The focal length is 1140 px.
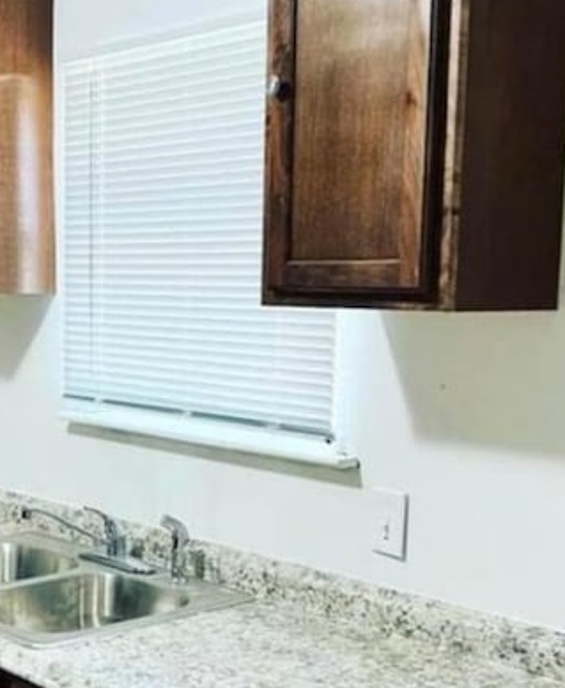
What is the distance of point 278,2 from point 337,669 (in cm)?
111

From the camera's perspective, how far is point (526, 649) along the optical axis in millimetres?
1921

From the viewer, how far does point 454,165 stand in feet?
5.53

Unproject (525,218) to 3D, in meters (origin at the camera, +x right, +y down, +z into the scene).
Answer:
(0.37, -0.19, 1.81)

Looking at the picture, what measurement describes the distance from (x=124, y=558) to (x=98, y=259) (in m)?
0.73

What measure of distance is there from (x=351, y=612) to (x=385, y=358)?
1.62 feet

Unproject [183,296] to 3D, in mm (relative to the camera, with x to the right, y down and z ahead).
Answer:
(-225, -107, 2590)

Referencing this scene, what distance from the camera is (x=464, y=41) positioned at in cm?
168

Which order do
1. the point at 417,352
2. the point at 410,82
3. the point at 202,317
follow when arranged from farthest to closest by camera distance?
1. the point at 202,317
2. the point at 417,352
3. the point at 410,82

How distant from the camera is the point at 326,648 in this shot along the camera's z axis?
203 centimetres

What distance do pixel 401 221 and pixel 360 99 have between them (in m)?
0.21

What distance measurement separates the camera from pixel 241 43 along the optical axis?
241 cm

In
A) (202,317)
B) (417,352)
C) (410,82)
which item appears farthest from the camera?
(202,317)

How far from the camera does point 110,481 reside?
2740mm

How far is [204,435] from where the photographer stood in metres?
2.47

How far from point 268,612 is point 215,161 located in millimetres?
963

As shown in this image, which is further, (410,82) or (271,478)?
(271,478)

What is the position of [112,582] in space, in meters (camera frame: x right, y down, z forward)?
(-0.38, 0.53, 2.51)

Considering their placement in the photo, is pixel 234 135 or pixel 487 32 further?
pixel 234 135

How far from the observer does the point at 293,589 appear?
2.30 meters

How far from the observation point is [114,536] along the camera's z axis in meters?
2.63

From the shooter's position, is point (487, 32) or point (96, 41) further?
point (96, 41)

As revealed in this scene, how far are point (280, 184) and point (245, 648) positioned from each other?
31.9 inches
